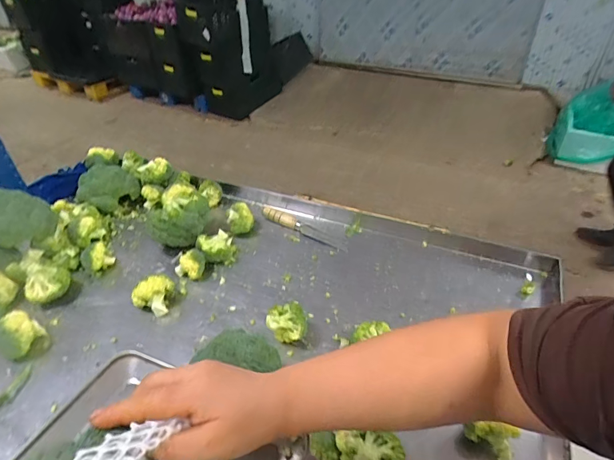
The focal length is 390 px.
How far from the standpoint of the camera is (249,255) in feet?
2.555

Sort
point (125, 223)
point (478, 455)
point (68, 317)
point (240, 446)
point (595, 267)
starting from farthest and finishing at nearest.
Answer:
point (595, 267), point (125, 223), point (68, 317), point (478, 455), point (240, 446)

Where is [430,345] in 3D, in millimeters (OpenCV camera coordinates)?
(107, 100, 337)

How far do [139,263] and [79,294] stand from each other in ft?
0.376

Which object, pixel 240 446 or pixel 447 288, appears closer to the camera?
pixel 240 446

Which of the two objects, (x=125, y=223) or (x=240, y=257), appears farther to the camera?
(x=125, y=223)

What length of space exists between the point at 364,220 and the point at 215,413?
1.994 ft

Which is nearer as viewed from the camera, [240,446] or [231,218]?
[240,446]

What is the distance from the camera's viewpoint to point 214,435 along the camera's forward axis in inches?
10.99

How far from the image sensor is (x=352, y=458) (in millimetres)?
439

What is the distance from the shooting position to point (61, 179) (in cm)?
103.9

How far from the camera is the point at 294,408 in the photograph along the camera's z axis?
1.015 ft

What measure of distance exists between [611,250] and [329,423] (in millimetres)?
2513

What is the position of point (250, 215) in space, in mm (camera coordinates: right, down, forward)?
(-119, -31, 820)

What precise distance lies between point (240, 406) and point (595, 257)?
2494 millimetres

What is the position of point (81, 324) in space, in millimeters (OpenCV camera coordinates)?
(-374, 157, 649)

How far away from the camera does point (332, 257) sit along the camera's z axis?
2.525ft

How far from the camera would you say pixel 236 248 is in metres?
0.790

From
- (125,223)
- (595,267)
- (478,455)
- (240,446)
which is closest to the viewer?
(240,446)

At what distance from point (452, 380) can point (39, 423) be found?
52.5 centimetres

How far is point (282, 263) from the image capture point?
2.459 ft

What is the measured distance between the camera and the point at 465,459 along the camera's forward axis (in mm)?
474

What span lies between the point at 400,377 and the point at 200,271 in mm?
483
